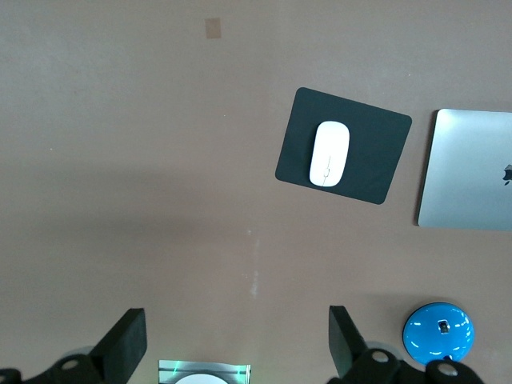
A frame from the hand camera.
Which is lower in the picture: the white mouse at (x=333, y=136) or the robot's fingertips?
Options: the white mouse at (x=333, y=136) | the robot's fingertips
the robot's fingertips
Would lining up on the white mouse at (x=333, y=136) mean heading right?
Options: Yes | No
Yes
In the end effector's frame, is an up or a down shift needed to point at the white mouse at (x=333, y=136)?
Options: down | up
up
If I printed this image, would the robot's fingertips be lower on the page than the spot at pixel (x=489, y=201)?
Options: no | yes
yes
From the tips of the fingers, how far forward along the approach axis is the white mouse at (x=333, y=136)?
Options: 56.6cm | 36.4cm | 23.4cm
36.4cm
